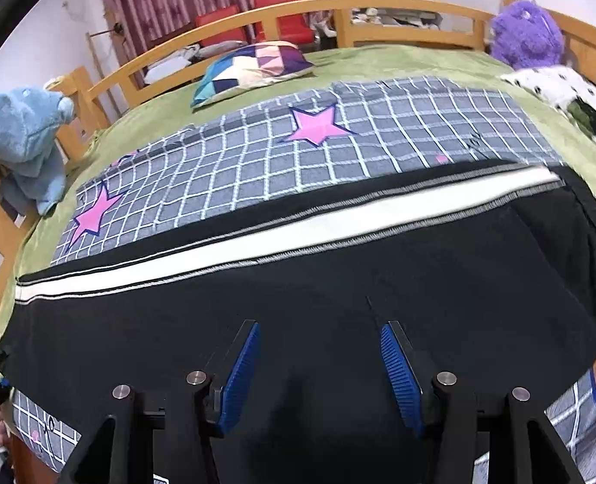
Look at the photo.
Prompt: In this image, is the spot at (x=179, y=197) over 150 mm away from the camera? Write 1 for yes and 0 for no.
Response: 1

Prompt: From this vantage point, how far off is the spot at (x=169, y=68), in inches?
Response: roughly 58.2 in

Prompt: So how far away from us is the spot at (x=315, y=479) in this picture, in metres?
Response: roughly 0.123 m

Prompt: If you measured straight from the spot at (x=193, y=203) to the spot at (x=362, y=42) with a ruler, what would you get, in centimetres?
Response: roughly 99.0 cm

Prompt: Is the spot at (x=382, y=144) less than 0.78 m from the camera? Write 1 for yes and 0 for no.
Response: 1

